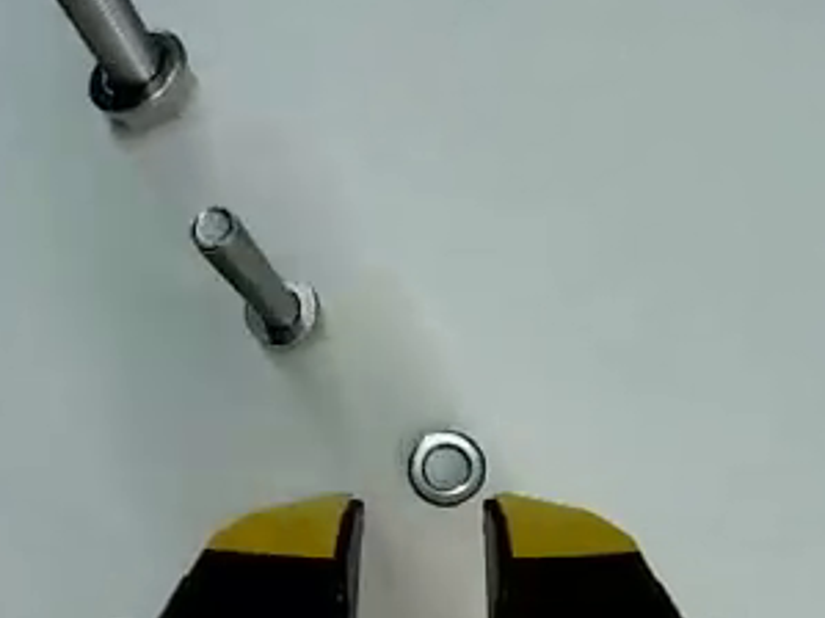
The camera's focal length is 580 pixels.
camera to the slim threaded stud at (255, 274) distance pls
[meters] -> 0.128 meters.
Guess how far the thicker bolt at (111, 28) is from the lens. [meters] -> 0.152 meters.
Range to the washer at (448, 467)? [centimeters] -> 14.4 centimeters.
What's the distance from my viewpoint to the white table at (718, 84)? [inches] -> 7.4 inches.
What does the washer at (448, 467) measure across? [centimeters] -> 2.0 centimeters.
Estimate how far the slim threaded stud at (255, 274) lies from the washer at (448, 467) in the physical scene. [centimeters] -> 7.1 centimeters.
